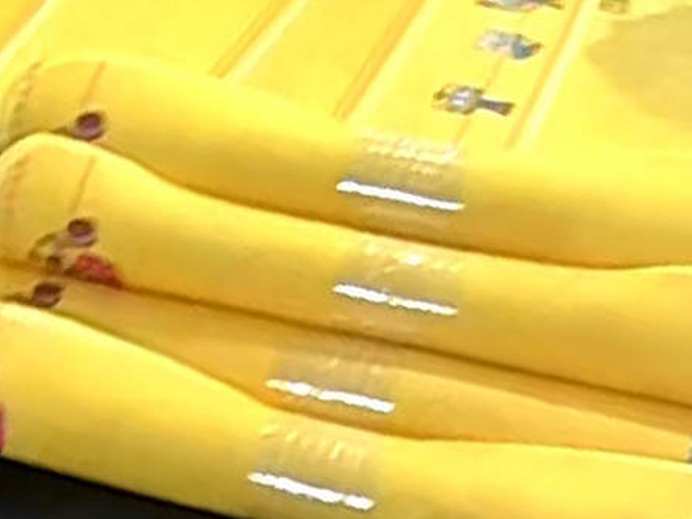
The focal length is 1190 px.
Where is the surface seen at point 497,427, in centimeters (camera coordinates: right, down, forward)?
(8.1, 9.1, 64.7)

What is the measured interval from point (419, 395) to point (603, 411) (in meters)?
0.098

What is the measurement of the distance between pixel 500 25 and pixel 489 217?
50.2 cm

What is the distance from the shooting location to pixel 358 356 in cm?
66.6

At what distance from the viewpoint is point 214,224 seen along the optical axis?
0.692 m

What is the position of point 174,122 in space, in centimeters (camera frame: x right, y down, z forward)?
(-10.2, -8.1, 70.7)

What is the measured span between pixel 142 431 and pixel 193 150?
176 millimetres

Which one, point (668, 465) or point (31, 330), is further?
point (31, 330)

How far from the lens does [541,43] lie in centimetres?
109.7

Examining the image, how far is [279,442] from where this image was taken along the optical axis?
627 millimetres

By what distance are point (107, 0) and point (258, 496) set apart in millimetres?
736

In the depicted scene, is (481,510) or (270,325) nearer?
(481,510)

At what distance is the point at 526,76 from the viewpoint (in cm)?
105.0

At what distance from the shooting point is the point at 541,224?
67.1cm

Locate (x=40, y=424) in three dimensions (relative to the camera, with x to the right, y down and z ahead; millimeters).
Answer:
(-165, 89, 636)

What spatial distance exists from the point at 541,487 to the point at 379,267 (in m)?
0.152

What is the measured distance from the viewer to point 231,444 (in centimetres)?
62.8

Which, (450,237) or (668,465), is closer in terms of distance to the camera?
(668,465)

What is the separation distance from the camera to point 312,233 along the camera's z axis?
68.1 cm

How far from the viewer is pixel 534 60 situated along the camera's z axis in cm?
107.1

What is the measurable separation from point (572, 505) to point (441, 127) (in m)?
0.463
